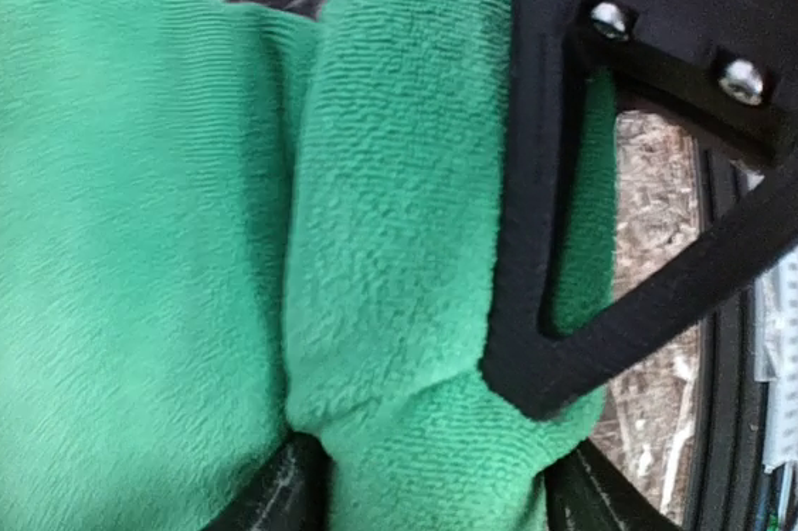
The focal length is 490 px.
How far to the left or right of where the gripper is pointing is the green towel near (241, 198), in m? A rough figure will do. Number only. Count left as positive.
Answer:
0.04
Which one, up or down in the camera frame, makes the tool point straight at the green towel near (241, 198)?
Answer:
up
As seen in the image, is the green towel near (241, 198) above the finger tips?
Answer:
yes
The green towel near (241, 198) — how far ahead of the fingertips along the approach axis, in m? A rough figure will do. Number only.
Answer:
0.03
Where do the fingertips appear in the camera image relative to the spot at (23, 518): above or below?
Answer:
above
